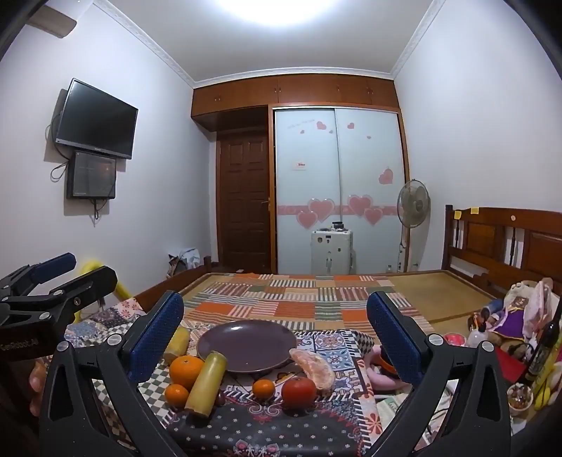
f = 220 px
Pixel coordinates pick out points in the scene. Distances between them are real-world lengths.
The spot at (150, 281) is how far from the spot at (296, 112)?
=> about 2.3 m
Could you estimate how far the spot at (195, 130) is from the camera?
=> about 2.5 m
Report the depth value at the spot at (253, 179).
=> about 3.0 m
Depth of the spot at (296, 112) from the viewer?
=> about 2.2 m
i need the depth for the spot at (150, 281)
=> about 1.7 m
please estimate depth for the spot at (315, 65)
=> about 2.0 m
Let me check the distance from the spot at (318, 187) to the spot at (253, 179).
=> about 1.1 m
